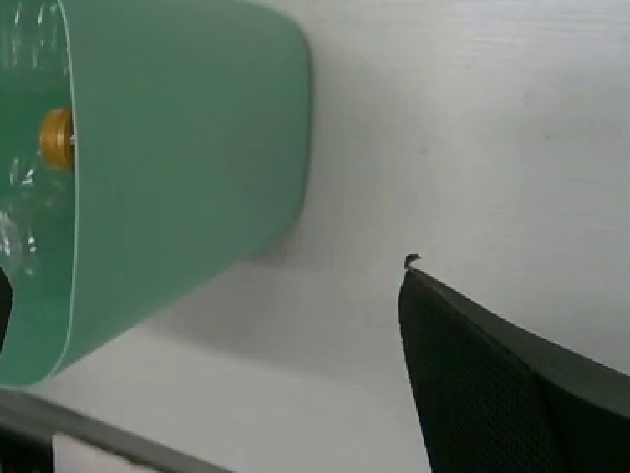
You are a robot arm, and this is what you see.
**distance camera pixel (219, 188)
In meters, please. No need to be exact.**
The camera is 0.36 m from pixel (219, 188).

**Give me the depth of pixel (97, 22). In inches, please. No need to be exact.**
Approximately 10 in.

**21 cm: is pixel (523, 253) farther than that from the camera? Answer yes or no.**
yes

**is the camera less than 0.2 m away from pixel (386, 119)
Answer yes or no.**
no

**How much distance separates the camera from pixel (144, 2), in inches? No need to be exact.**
Around 12 in.

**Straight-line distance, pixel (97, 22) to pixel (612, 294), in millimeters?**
Approximately 343 mm.

